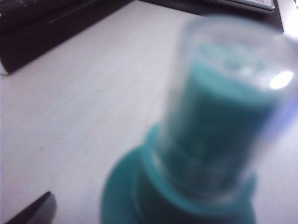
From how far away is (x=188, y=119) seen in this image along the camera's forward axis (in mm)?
198

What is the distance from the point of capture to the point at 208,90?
0.702 feet

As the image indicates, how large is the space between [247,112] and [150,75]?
0.350 feet

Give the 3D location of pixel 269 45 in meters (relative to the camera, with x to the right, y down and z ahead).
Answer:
(0.168, -0.096, 0.306)

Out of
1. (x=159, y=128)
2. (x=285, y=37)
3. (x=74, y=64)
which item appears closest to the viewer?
(x=159, y=128)

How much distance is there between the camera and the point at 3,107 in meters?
0.176

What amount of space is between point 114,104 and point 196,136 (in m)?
0.080

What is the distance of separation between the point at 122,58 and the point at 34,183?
0.163m

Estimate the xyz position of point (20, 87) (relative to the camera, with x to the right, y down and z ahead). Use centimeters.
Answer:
(-12.2, -2.3, 19.6)

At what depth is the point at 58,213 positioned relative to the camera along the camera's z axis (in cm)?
12.4

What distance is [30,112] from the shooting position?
0.578 ft

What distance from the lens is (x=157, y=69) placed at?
0.792 feet

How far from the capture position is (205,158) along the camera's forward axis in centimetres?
17.6

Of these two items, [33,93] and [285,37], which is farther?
[285,37]

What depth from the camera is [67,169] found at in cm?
14.4

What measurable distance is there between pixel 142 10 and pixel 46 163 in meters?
0.303

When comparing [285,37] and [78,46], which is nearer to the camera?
[78,46]
